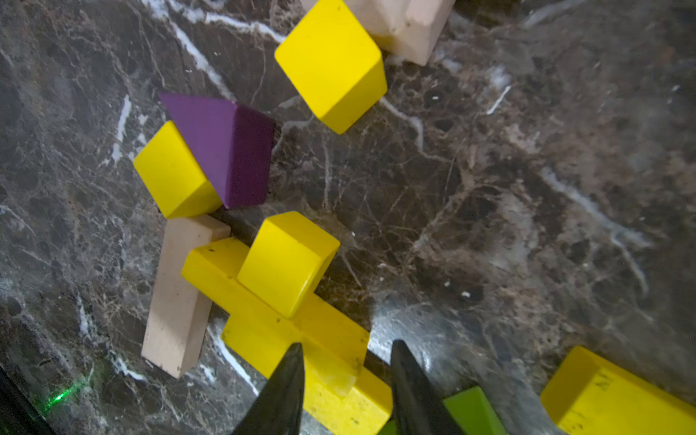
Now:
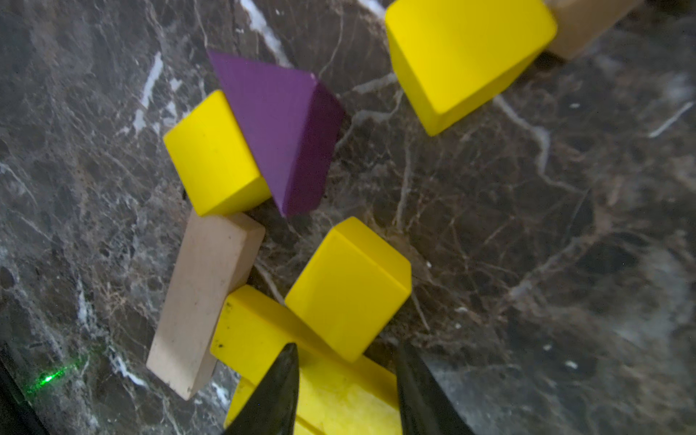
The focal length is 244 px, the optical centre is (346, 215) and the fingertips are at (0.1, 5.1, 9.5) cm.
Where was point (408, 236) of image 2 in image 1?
[335, 214]
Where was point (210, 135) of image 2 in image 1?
[167, 154]
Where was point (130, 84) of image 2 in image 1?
[106, 123]
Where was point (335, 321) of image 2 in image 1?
[274, 290]
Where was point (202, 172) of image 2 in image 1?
[164, 183]
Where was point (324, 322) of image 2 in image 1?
[267, 292]
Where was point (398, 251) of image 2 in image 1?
[324, 228]
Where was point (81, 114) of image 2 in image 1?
[67, 153]
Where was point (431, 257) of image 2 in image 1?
[354, 228]
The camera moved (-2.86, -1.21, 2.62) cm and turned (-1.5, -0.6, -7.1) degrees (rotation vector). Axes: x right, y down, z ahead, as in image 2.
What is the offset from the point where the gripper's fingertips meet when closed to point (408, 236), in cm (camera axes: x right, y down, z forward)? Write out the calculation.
In image 1: (335, 214)
Lens distortion: small
With the camera's turn undone = (335, 214) rotated by (1.5, 0.6, 7.1) degrees = (338, 206)
Disparity in x = 338 - 408 = -70 px
Pixels from centre = 338 - 346 = -8 px
Depth = (focal length * move right - pixels from centre * move ahead) / disparity = (244 * (-2.86) - (-8) * 2.62) / (-70) = (-697.84 - (-20.96)) / (-70) = -676.88 / (-70) = 9.7 cm
Right of the camera = (x - centre x) * depth / focal length = (408 - 346) * 9.7 / 244 = 2.5 cm
Down from the camera = (y - centre y) * depth / focal length = (236 - 215) * 9.7 / 244 = 0.8 cm
From the fingertips = (right, down, depth) - fingertips = (2.5, 0.8, 9.7) - (0.1, 5.1, 9.5) = (2.4, -4.3, 0.2) cm
Would closing now pinch that exact spot? no
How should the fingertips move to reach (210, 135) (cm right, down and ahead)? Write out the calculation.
In image 1: (167, 154)
Lens distortion: small
With the camera's turn undone = (167, 154) rotated by (1.5, 0.6, 7.1) degrees = (179, 126)
Disparity in x = 179 - 210 = -31 px
Pixels from centre = 179 - 346 = -167 px
Depth = (focal length * move right - pixels from centre * move ahead) / disparity = (244 * (-2.86) - (-167) * 2.62) / (-31) = (-697.84 - (-437.54)) / (-31) = -260.3 / (-31) = 8.4 cm
Right of the camera: about -4.7 cm
Down from the camera: about -2.6 cm
From the fingertips = (right, down, depth) - fingertips = (-4.7, -2.6, 8.4) - (0.1, 5.1, 9.5) = (-4.8, -7.7, -1.1) cm
Would closing now pinch that exact spot? no
